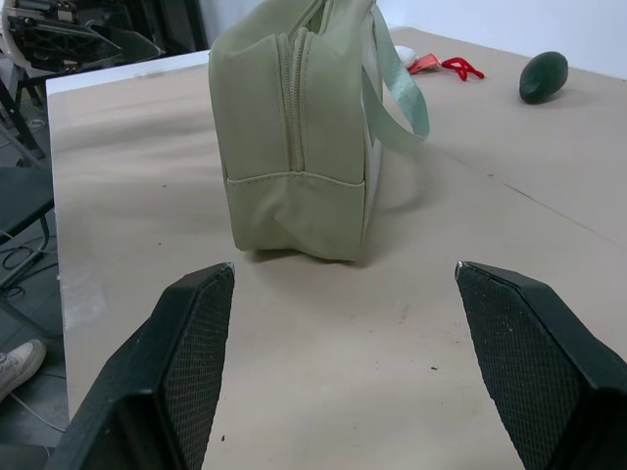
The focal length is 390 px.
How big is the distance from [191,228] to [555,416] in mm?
312

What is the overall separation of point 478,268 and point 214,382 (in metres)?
0.066

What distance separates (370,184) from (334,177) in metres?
0.026

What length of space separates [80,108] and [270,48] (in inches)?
20.12

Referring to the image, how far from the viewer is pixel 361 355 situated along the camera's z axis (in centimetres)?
22.7

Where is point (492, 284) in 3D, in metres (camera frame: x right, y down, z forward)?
(0.040, 0.011, 0.084)

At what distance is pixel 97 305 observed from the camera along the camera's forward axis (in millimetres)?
274

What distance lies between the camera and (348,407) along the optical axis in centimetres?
20.1

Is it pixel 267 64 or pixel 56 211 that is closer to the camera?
pixel 267 64

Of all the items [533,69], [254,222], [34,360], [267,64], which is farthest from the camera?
[34,360]

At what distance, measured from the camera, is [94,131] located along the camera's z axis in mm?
511

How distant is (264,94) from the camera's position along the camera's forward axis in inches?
8.54

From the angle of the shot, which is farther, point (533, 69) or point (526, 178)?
point (533, 69)

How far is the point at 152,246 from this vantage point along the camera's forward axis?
0.322 metres

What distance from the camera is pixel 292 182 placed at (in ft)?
0.811

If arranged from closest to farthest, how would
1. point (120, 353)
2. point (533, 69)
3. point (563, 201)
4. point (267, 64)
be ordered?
1. point (120, 353)
2. point (267, 64)
3. point (563, 201)
4. point (533, 69)

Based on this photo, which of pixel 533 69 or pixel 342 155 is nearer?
pixel 342 155

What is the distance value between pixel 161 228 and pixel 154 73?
0.495 meters

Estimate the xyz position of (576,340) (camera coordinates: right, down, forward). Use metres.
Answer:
(0.044, 0.017, 0.064)

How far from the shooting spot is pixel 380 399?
0.203 m

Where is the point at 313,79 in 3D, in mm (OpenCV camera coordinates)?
(1, -85, 211)

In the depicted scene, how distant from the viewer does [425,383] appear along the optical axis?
0.683ft

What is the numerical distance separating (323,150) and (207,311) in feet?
0.553
